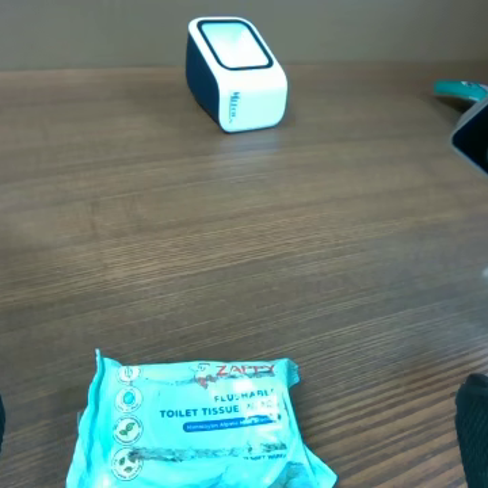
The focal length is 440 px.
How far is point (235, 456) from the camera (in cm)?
21.4
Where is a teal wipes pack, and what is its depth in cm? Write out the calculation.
Pixel: (190, 422)
Edge pixels: (80, 420), (296, 420)
Span in the image = 296 - 80 = 216 px
Real span ≈ 10.9 cm
Depth = focal length × real span / span in the image = 440 × 10.9 / 216 = 22.2 cm
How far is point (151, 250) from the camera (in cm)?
34.6
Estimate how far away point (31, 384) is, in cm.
25.3
